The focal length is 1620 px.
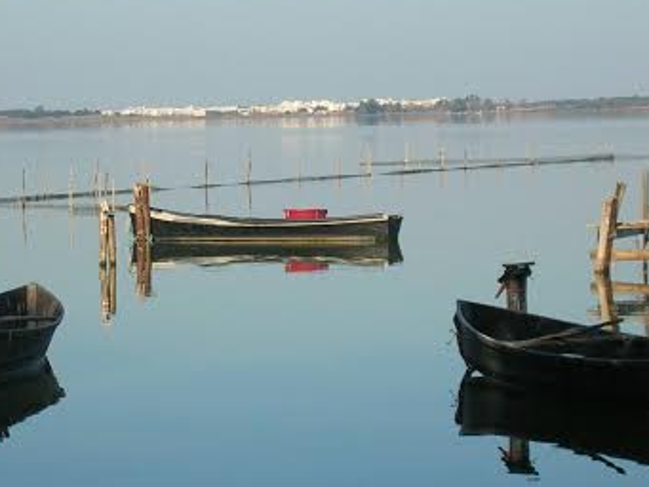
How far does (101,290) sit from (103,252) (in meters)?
4.66

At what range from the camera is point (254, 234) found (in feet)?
212

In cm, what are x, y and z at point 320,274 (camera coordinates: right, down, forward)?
(-14, 108, 5583)

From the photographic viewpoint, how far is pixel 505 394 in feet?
100

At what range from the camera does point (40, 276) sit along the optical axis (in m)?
55.0

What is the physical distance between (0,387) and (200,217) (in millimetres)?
34837

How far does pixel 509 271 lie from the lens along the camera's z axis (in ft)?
108

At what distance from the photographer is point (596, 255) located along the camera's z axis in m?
49.2

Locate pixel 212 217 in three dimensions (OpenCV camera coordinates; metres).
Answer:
(-4.56, -1.04, 65.60)

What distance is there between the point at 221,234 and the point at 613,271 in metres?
16.9

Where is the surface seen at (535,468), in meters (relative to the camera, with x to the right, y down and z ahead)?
(3.21, 3.43, 24.89)

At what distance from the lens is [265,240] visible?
213ft

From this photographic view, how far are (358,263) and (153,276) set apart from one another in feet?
26.9

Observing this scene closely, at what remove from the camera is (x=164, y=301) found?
48362mm

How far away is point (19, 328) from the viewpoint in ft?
102

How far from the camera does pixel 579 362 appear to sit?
28.5m
